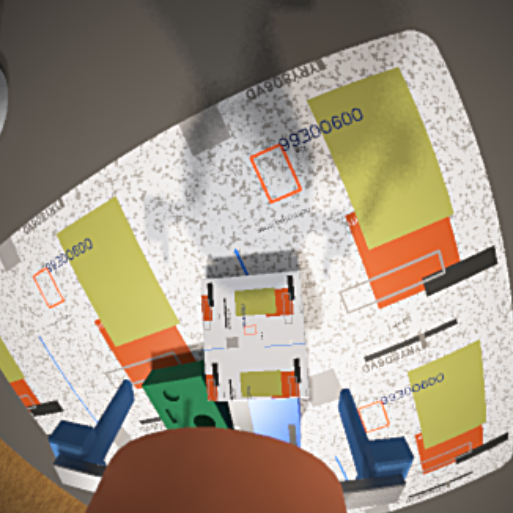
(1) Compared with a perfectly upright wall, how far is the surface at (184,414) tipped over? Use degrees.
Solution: 89
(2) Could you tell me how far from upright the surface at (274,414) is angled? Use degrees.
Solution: 90
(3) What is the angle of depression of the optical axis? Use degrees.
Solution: 74
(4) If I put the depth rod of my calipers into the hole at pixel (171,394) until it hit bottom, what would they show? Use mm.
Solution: 3
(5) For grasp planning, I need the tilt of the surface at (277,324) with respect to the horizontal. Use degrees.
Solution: 27
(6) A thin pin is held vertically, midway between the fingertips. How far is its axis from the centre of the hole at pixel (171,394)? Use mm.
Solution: 85
